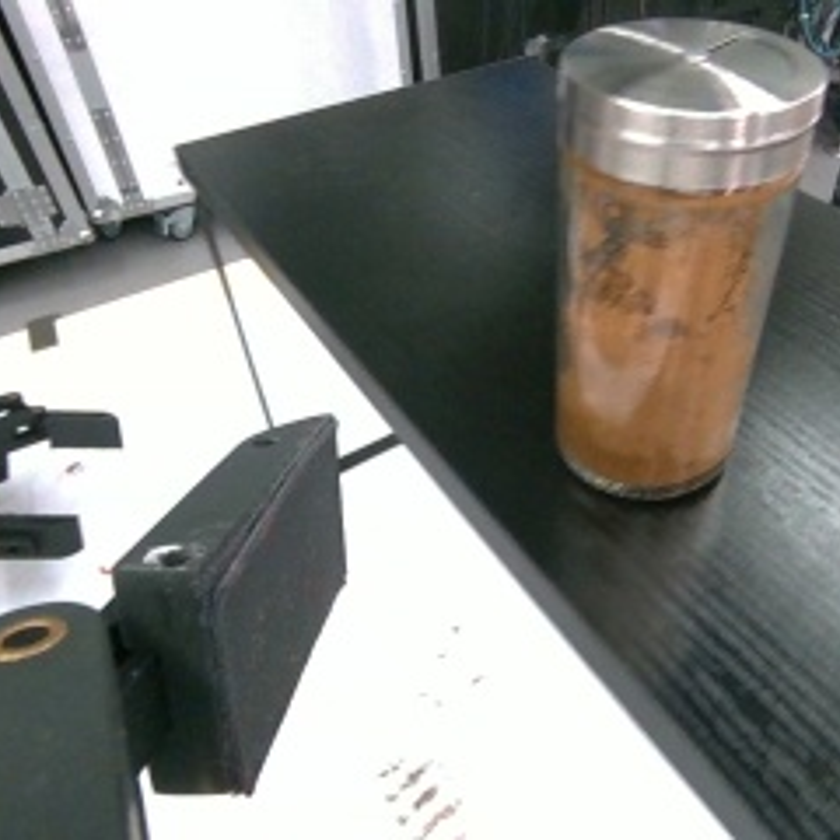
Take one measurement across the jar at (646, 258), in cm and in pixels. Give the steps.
Physical span ≈ 4.3 cm
Endpoints: (565, 258), (778, 258)
Span in pixels = 778 - 565 = 213 px
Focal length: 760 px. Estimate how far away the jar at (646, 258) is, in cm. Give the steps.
Distance = focal length × physical span / span in pixels = 760 × 4.3 / 213 = 15.3 cm
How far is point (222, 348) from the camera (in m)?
0.58
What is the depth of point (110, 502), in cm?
47.4
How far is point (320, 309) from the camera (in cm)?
25.3
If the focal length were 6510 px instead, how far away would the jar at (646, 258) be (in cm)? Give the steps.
Distance = focal length × physical span / span in pixels = 6510 × 4.3 / 213 = 131.4 cm
